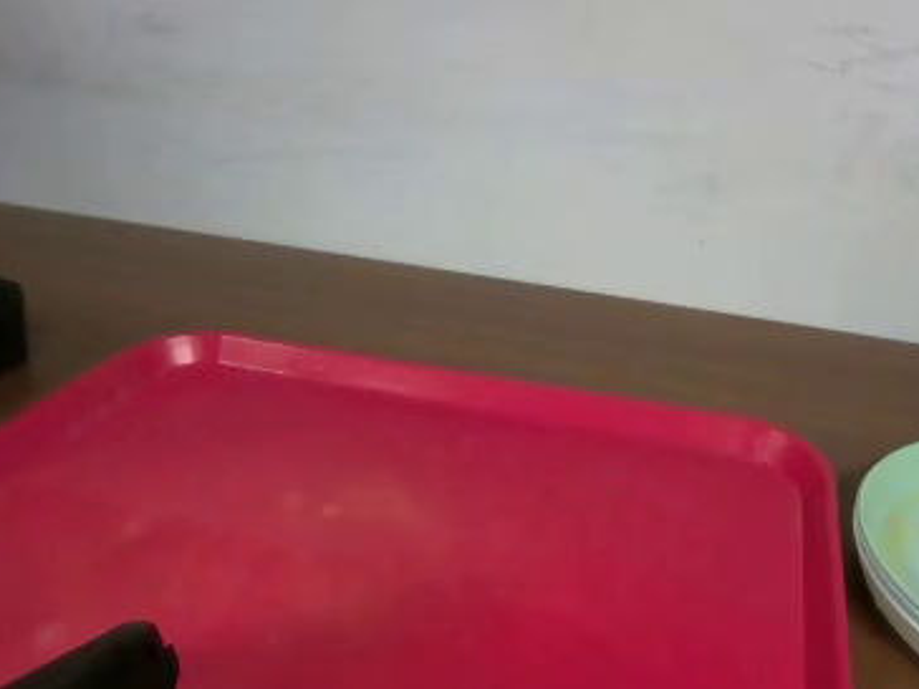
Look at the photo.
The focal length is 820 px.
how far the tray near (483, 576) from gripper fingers approximately 10.7 inches
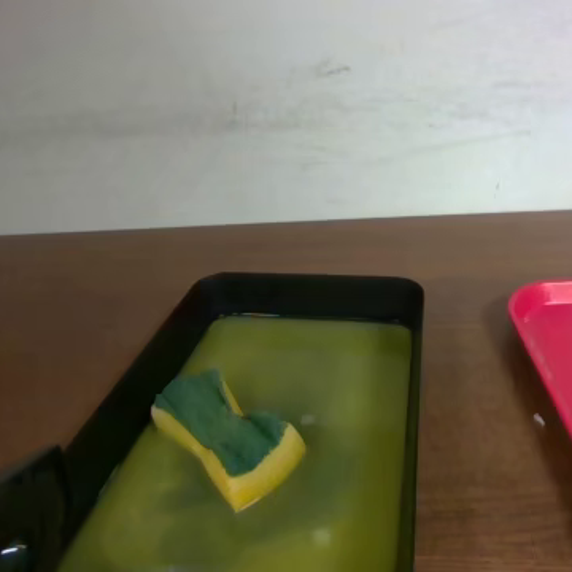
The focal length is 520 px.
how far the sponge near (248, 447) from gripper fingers approximately 7.9 inches
